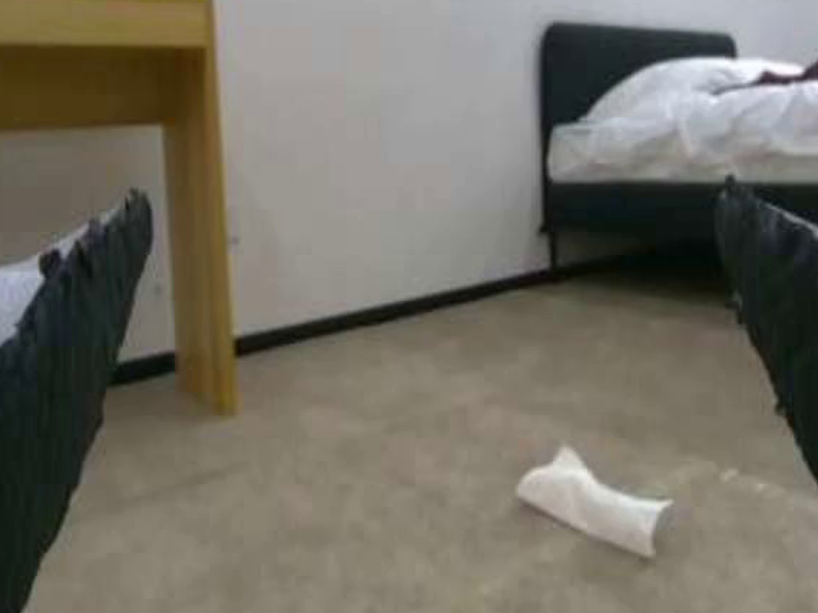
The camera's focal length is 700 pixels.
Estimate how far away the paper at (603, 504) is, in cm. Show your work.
Real size ~ 22.1 cm
Edges: (535, 468), (655, 532)
Size in pixels = sqrt((655 - 535)**2 + (532 - 468)**2) = 136 px
Depth = focal length * real size / size in pixels = 700 * 22.1 / 136 = 113.8 cm
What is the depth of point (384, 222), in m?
2.478
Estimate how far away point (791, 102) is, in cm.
212.4
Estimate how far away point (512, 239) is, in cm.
281.3
